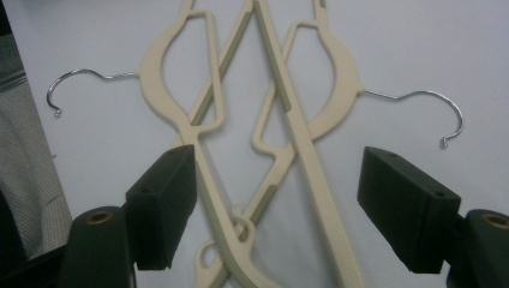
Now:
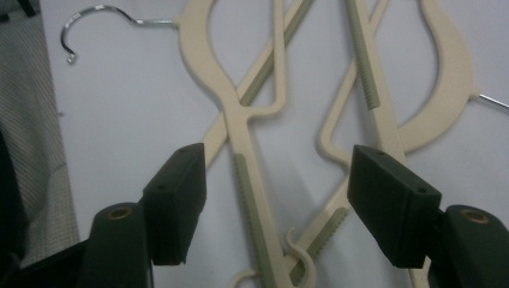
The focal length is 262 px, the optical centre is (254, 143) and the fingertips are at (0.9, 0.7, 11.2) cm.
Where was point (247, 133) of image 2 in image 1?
[198, 145]
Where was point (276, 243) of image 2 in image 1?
[226, 217]
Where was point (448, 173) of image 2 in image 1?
[346, 150]
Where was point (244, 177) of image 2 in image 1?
[199, 176]
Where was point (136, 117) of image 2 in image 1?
[113, 148]
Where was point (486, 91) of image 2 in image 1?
[370, 87]
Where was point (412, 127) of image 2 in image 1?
[318, 120]
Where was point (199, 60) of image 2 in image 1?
[158, 98]
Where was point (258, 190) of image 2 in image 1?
[210, 183]
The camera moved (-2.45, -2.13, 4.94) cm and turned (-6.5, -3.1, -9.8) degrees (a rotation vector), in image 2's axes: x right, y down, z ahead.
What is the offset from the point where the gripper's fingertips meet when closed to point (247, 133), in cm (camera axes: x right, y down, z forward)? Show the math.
In image 1: (198, 145)
Lens distortion: small
Corrected for the turn = (198, 145) rotated by (6.5, 3.1, 9.8) degrees = (215, 107)
Disparity in x = 215 - 247 = -32 px
Pixels from centre = 215 - 254 = -39 px
Depth = (focal length * move right - pixels from centre * move ahead) / disparity = (262 * (-2.45) - (-39) * 4.94) / (-32) = (-641.9 - (-192.66)) / (-32) = -449.24 / (-32) = 14.0 cm
Right of the camera = (x - centre x) * depth / focal length = (247 - 254) * 14.0 / 262 = -0.4 cm
Down from the camera = (y - centre y) * depth / focal length = (133 - 143) * 14.0 / 262 = -0.5 cm
Offset = (right, down, depth) - fingertips = (-0.4, -0.5, 14.0) - (0.9, 0.7, 11.2) = (-1.3, -1.2, 2.8) cm
If I closed now, would that point be between the fingertips? no
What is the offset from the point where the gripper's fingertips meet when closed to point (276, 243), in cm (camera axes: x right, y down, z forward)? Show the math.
In image 1: (226, 217)
Lens distortion: small
Corrected for the turn = (226, 217) rotated by (6.5, 3.1, 9.8) degrees = (231, 181)
Disparity in y = 181 - 243 = -62 px
Pixels from centre = 181 - 143 = 38 px
Depth = (focal length * move down - pixels from centre * move ahead) / disparity = (262 * (-2.13) - 38 * 4.94) / (-62) = (-558.06 - 187.72) / (-62) = -745.78 / (-62) = 12.0 cm
Right of the camera = (x - centre x) * depth / focal length = (276 - 254) * 12.0 / 262 = 1.0 cm
Down from the camera = (y - centre y) * depth / focal length = (243 - 143) * 12.0 / 262 = 4.6 cm
Offset = (right, down, depth) - fingertips = (1.0, 4.6, 12.0) - (0.9, 0.7, 11.2) = (0.1, 3.9, 0.8) cm
If I closed now, would that point be between the fingertips? no
